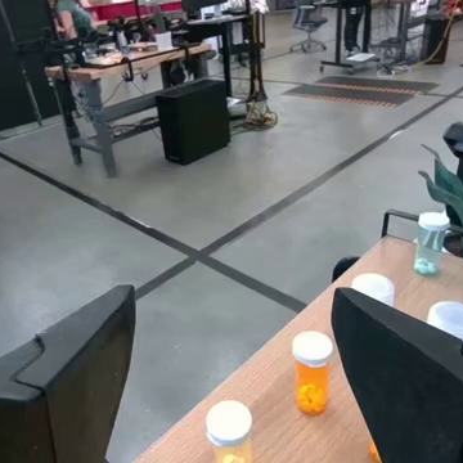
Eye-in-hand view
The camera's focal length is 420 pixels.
The orange medicine bottle seen at x=311, y=342 measures 2 centimeters across.
The vector from the orange medicine bottle seen at x=311, y=342 to the white cap seen at x=229, y=419 has a length of 8 centimeters.
The depth at the white cap seen at x=229, y=419 is 24 centimeters.
